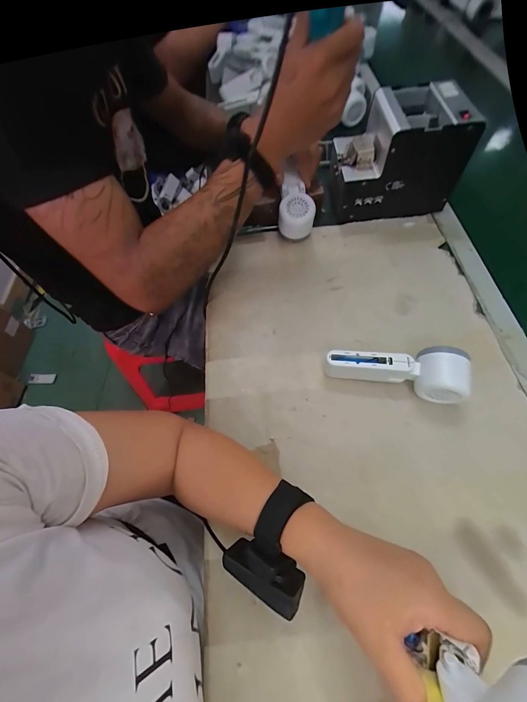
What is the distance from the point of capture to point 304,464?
1.156 ft

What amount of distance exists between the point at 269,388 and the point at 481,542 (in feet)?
0.91

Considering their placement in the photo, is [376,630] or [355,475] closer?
[376,630]

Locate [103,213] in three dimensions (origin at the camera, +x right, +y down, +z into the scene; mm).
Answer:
(-171, -147, 314)

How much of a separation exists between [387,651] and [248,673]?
0.16 metres

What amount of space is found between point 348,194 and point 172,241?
0.29m

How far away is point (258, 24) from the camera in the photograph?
66.2 centimetres

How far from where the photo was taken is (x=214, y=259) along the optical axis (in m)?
0.40

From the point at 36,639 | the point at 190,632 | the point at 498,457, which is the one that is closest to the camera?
the point at 36,639

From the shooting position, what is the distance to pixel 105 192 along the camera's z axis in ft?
1.00

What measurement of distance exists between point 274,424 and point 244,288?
217 millimetres

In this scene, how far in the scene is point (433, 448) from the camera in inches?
13.82

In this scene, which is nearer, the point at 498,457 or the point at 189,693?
the point at 189,693

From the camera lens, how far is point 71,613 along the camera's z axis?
16.3 cm

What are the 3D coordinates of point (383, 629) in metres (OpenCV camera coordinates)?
(0.078, 0.180, 0.191)

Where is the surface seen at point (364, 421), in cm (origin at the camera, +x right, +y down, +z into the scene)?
(12.8, 9.0, 37.6)

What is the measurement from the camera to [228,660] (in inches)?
10.83

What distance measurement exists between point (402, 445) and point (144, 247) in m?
0.39

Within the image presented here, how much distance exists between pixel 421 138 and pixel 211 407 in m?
0.46

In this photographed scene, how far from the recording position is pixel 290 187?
19.30 inches

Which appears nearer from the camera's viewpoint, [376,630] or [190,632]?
[376,630]

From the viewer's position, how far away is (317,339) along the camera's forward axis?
42.8cm

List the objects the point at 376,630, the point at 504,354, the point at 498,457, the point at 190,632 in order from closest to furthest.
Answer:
the point at 376,630
the point at 190,632
the point at 498,457
the point at 504,354
